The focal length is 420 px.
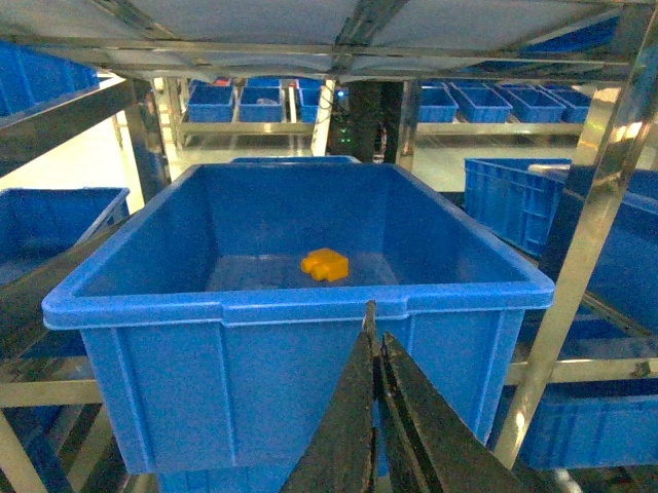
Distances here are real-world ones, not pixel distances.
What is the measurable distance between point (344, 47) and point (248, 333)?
0.417 meters

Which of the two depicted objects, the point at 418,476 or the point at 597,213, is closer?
the point at 418,476

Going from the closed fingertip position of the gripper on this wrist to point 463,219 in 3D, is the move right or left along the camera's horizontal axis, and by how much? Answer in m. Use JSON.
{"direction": "right", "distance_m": 0.124}

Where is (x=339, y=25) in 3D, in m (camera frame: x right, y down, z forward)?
(0.002, -0.239, 0.423)

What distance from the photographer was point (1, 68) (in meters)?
0.619

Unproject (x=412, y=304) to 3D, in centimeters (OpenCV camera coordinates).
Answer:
(5.0, 3.3, 27.8)

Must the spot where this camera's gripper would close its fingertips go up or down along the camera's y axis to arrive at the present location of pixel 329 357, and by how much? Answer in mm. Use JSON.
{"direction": "down", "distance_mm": 49}

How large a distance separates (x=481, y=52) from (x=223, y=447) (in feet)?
1.846

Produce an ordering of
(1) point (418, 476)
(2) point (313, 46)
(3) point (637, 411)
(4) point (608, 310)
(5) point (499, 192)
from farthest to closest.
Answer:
(5) point (499, 192)
(3) point (637, 411)
(4) point (608, 310)
(2) point (313, 46)
(1) point (418, 476)

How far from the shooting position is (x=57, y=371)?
45.3 centimetres

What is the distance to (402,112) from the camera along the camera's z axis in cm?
105.6

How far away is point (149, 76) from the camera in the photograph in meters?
0.882

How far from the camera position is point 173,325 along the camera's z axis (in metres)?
0.266

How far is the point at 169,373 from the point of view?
285 mm

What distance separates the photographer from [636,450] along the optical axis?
0.840 metres

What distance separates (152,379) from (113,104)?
2.632 ft

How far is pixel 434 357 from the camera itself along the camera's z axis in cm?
31.0

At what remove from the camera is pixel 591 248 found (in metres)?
0.423

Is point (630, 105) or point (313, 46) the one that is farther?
point (313, 46)

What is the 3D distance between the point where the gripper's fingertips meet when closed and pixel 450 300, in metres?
0.195

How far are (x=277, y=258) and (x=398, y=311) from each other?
19.68 inches

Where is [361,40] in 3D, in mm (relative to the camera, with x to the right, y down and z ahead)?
(28, -260, 495)

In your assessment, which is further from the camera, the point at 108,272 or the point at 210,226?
the point at 210,226

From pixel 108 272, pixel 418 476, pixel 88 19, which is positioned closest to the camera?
pixel 418 476

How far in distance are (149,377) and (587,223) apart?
0.416 m

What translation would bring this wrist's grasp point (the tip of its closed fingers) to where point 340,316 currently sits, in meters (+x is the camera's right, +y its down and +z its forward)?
(-0.007, 0.017, 0.169)

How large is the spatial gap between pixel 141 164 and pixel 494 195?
883mm
